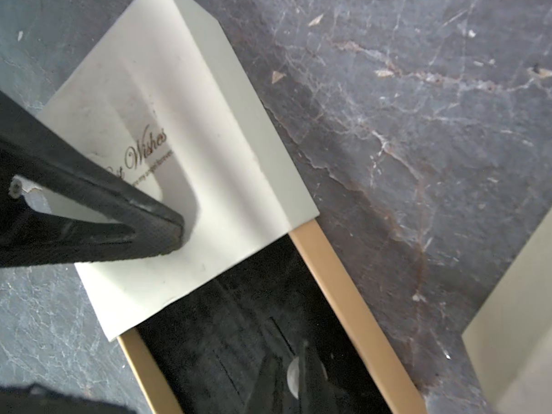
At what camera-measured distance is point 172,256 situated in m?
0.110

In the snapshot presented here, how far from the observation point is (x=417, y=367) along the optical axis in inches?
4.55

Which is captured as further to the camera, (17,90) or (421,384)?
(17,90)

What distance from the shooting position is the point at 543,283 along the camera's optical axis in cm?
8.0

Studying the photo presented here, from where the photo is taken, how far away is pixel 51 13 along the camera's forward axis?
0.566ft

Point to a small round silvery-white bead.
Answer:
[293,378]

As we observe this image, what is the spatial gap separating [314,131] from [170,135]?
0.055m

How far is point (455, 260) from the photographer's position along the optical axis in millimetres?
108

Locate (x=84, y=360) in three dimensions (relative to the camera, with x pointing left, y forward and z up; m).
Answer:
(0.114, 0.187, -0.086)

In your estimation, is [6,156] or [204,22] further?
[204,22]

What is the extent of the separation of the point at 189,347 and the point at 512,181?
0.133 meters

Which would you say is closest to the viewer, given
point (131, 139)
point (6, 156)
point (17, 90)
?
point (6, 156)

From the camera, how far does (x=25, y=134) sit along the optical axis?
84 millimetres

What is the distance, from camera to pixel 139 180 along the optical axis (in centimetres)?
11.3

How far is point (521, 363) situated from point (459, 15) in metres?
0.099

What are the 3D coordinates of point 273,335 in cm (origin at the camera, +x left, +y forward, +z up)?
(0.1, 11.6, -4.5)

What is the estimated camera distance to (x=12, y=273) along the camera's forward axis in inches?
8.15

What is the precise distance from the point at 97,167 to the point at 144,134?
2.3cm
